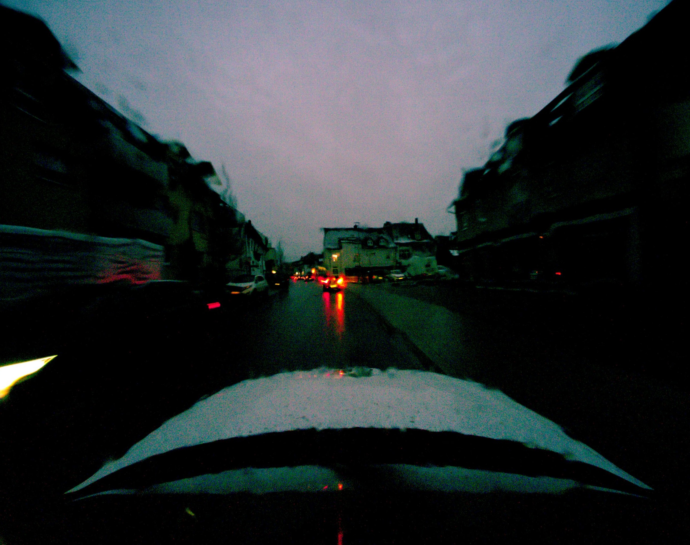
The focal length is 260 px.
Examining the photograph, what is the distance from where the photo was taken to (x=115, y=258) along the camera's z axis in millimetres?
6287

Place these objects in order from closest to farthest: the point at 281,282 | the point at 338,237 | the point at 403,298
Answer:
the point at 403,298 → the point at 281,282 → the point at 338,237

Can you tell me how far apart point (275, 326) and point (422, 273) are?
27.6m

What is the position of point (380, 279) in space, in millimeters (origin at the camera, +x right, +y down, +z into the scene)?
(4030, 1130, 33995)

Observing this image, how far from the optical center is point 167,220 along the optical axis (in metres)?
15.8

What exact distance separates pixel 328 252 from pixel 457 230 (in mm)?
35790

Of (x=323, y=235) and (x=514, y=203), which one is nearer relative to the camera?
(x=514, y=203)

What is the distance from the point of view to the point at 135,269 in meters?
6.78

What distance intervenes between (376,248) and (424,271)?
81.7 feet

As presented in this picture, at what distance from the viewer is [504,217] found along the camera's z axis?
16077mm

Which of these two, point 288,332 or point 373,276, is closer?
point 288,332

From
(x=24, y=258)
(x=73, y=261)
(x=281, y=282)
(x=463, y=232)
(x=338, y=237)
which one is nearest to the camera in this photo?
(x=24, y=258)

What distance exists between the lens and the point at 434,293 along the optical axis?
15.7 m

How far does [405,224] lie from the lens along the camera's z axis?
6555 cm

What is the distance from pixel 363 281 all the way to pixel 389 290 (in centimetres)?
1518

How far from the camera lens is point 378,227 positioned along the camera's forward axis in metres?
61.7

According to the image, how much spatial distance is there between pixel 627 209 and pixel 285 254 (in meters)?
36.2

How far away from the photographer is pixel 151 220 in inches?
520

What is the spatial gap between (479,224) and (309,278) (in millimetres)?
44892

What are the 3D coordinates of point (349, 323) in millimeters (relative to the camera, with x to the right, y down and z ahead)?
(-20, 1598, 7903)

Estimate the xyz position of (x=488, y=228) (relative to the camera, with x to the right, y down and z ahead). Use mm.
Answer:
(9591, -2878, 17859)

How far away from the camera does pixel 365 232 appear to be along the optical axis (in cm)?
6030

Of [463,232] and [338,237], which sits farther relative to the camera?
[338,237]
